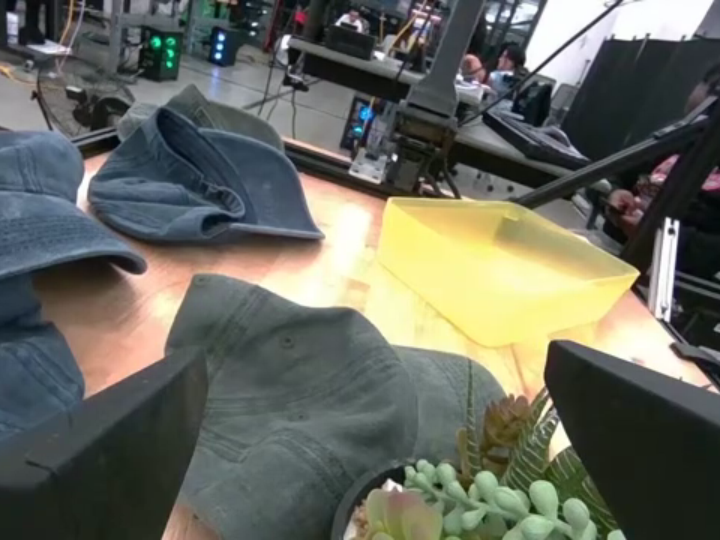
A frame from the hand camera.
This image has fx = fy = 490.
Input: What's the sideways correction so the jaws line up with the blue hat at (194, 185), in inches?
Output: 5.7 inches left.
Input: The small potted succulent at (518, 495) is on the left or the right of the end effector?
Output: Right, no doubt.
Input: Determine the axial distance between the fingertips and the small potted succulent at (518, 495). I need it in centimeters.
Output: 1.8 centimeters in the pointing direction.
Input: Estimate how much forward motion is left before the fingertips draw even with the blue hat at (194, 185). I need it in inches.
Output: 15.6 inches forward.
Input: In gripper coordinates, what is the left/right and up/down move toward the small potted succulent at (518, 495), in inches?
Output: Shift 1.9 inches right and 2.2 inches down.
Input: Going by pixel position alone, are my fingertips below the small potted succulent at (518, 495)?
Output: No.
